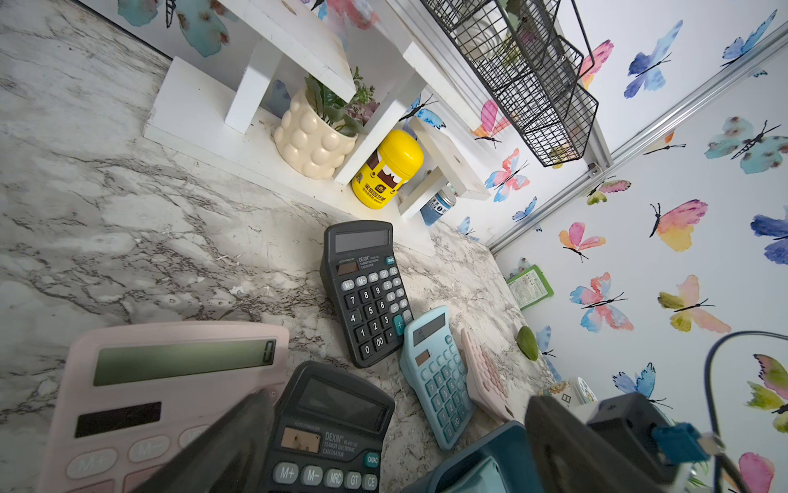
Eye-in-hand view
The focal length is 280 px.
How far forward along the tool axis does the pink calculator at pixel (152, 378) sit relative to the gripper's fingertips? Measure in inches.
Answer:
About 2.0 in
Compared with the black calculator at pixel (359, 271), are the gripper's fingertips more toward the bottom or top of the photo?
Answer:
Bottom
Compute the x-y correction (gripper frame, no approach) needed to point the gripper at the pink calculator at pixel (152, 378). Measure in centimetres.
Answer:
Left: 14.6 cm / down: 4.9 cm
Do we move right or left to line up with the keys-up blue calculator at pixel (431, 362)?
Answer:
Right
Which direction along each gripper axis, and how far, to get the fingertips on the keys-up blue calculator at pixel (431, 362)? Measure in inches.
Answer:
Right: 1.7 in / down: 7.7 in / forward: 7.9 in
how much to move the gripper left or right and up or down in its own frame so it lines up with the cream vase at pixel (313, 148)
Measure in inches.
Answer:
Left: 4.4 in / up: 1.4 in
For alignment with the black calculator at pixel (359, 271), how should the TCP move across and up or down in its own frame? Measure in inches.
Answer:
Left: 1.7 in / down: 2.9 in
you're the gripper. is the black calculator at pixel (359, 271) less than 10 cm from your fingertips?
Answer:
No
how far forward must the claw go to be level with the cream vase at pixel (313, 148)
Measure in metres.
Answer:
About 0.327 m
